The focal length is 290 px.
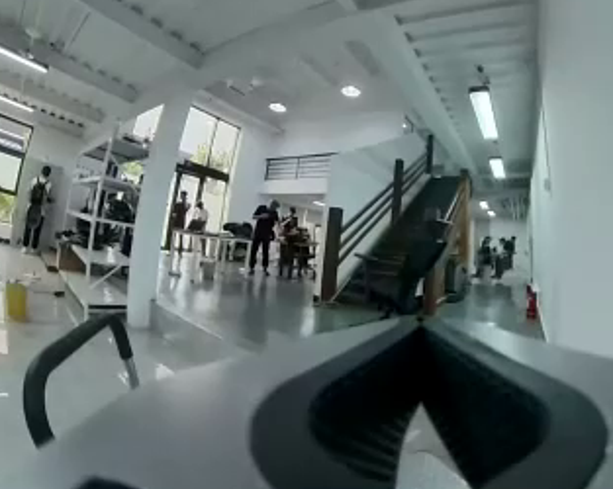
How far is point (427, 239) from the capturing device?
221.5 cm

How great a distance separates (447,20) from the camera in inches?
64.82

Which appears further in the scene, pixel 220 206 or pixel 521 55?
pixel 220 206

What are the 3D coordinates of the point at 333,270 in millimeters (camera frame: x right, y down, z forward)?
(347, 350, 3992)

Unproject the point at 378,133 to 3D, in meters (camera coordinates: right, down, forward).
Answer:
(1.147, -1.858, 4.660)

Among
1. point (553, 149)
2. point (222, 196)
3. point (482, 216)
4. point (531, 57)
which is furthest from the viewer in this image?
point (222, 196)

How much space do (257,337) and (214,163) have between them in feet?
13.23

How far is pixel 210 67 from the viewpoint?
2.69 metres

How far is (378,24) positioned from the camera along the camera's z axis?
167.2 centimetres

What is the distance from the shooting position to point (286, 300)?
398.8cm

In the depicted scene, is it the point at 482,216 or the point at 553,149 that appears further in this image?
the point at 482,216

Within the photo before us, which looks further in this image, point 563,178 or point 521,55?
point 521,55

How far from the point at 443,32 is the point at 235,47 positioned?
6.212 ft

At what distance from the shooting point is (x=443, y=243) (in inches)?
86.80

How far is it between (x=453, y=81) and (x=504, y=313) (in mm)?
2857

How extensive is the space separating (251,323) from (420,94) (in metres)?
2.73

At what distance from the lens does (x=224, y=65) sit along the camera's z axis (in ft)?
8.51

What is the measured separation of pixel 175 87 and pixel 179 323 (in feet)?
7.90

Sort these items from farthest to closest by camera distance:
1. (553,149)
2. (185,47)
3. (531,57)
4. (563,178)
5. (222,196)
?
(222,196) > (185,47) > (531,57) > (553,149) > (563,178)

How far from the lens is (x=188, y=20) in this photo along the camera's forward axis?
2.32 meters

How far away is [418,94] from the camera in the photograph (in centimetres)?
252.9

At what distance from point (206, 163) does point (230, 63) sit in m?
3.19

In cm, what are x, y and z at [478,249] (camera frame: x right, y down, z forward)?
(282.9, 19.0, 443.0)
